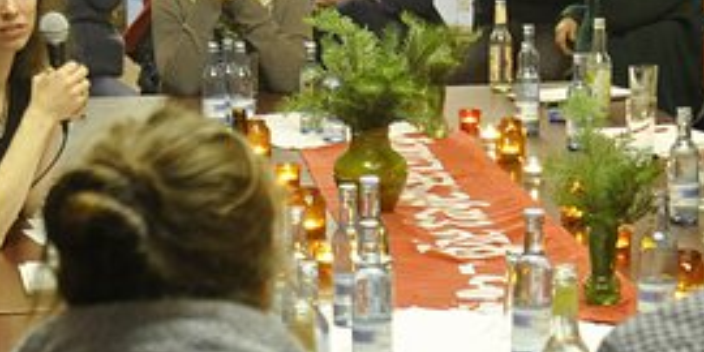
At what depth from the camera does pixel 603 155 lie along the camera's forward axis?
2502 millimetres

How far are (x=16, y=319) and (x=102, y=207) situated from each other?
4.13ft

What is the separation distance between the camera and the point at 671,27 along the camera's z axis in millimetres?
5131

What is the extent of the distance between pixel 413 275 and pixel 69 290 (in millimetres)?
1385

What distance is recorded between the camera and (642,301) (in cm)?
242

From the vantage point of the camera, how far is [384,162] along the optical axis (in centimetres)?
318

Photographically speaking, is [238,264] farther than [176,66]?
No

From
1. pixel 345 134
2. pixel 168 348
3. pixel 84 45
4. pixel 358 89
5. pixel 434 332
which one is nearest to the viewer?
pixel 168 348

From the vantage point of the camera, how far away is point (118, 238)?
1.33m

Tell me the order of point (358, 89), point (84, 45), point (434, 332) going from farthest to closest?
point (84, 45) → point (358, 89) → point (434, 332)

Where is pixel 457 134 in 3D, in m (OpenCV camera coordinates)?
(0.27, -0.11, 4.01)

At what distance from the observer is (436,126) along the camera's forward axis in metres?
3.22

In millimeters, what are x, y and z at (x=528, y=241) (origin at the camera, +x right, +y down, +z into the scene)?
(249, 92, 2260)

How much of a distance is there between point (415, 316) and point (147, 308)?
1.18 metres

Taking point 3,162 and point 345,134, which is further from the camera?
point 345,134

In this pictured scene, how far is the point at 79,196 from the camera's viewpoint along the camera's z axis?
4.42 feet

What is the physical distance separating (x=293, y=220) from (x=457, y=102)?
197cm

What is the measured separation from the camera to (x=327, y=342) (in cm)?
223

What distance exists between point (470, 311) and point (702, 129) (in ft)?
7.96

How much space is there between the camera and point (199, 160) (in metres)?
1.38

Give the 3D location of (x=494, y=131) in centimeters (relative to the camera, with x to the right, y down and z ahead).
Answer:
(35, -11, 389)

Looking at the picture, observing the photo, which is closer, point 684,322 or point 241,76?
point 684,322

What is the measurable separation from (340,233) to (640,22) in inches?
108
